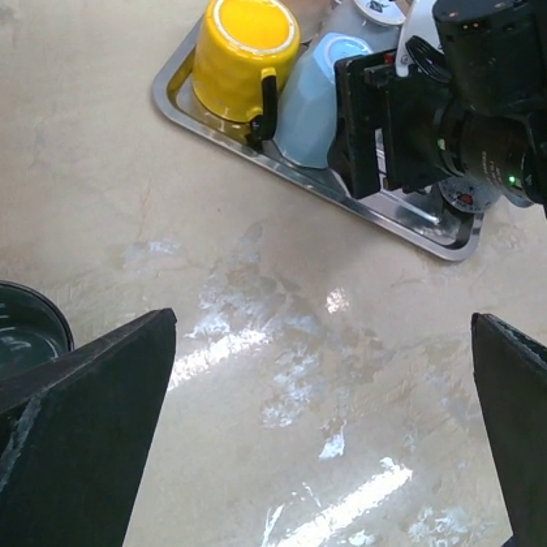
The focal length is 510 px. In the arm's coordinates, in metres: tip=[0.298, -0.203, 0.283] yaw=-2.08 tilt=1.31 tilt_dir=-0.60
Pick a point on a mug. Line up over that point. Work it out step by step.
Mug: pixel (250, 38)
Where the gripper would land: (212, 422)
Offset right in the picture ≈ -0.014 m (as if seen from straight overhead; perspective puts the point's pixel right of the landing spot)
Offset up in the picture ≈ 0.290 m
Picture right, in the arm's axes = (cos(yaw), sin(yaw)) = (cos(-2.08), sin(-2.08)) = (-0.487, -0.873)
Picture up, in the arm's axes = (-sin(yaw), cos(yaw)) = (0.873, -0.487)
Move = offset right · picture right + offset up · picture up = -0.014 · (-0.487, -0.873) + 0.290 · (0.873, -0.487) = (0.260, -0.129) m
New position = tip + move = (0.298, -0.203) + (0.260, -0.129) = (0.558, -0.332) m
Length of the move = √(0.260² + (-0.129)²) = 0.290 m
Lined up before the move (within 0.02 m)? 0.290 ≥ 0.02, so no
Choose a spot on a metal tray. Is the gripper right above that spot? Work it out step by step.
Metal tray: pixel (417, 218)
Where the gripper would land: (212, 422)
Offset right in the picture ≈ 0.181 m
Offset up in the picture ≈ 0.204 m
Picture right, in the arm's axes = (cos(yaw), sin(yaw)) = (cos(-2.08), sin(-2.08)) = (-0.487, -0.873)
Picture up, in the arm's axes = (-sin(yaw), cos(yaw)) = (0.873, -0.487)
Move = offset right · picture right + offset up · picture up = 0.181 · (-0.487, -0.873) + 0.204 · (0.873, -0.487) = (0.090, -0.257) m
New position = tip + move = (0.298, -0.203) + (0.090, -0.257) = (0.388, -0.460) m
Length of the move = √(0.090² + (-0.257)²) = 0.272 m
Lined up (within 0.02 m)? 0.272 ≥ 0.02, so no
